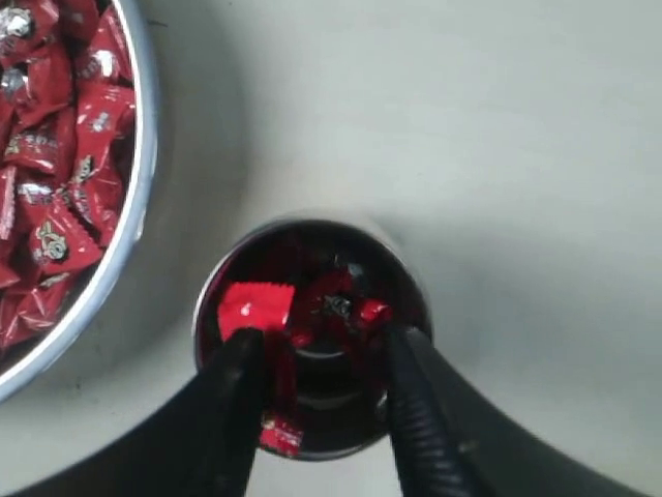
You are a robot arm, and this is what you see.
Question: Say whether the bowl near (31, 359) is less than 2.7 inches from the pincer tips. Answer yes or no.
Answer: no

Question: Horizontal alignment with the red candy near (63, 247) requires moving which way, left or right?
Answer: left

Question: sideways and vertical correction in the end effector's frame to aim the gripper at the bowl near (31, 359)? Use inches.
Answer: left by 4.1 inches / down by 1.4 inches

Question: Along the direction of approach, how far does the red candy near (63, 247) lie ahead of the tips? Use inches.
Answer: 3.2 inches

